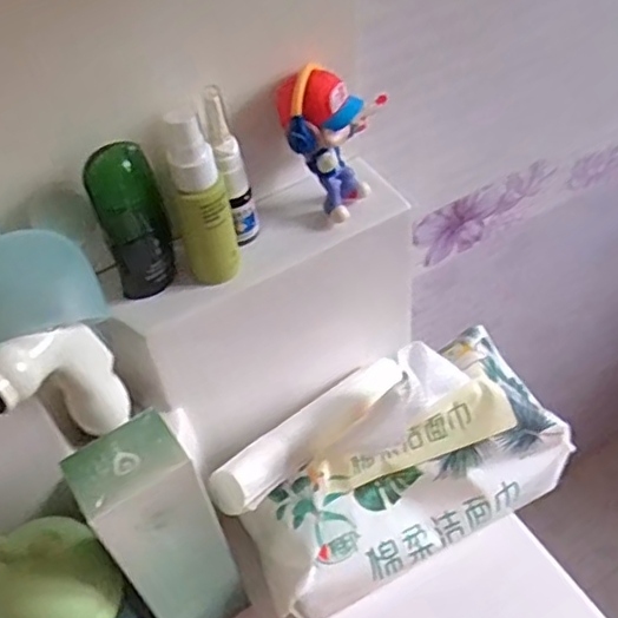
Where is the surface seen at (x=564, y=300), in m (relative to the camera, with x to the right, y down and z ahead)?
(0.329, -0.012, 0.908)

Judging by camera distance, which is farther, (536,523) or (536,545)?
(536,523)

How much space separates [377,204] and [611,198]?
17.09 inches

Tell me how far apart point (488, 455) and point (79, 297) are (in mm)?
273

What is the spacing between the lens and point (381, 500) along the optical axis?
1.505 ft

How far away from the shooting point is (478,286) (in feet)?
2.305

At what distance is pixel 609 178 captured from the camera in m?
0.703

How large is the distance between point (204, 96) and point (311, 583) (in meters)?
0.291

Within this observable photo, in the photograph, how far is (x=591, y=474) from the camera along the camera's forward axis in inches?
50.44

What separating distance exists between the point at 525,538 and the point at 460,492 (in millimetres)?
83

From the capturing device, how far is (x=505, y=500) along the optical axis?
0.470m

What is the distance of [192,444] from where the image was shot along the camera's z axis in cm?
44.0

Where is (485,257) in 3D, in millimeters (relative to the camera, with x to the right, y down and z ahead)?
(169, -49, 676)

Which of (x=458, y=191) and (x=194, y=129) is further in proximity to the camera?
(x=458, y=191)

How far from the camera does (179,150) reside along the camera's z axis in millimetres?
339

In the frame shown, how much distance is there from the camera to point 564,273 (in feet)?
2.766

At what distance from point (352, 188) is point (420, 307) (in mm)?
249

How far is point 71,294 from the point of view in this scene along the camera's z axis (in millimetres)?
338

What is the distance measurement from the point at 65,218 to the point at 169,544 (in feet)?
0.580

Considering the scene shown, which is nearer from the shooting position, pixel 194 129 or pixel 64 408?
pixel 194 129

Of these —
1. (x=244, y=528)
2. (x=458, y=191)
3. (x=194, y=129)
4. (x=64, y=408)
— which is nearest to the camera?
(x=194, y=129)

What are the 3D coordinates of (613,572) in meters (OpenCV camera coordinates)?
(0.530, 0.458, 1.223)

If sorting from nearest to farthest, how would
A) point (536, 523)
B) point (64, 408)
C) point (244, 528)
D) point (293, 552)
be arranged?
point (64, 408) → point (293, 552) → point (244, 528) → point (536, 523)
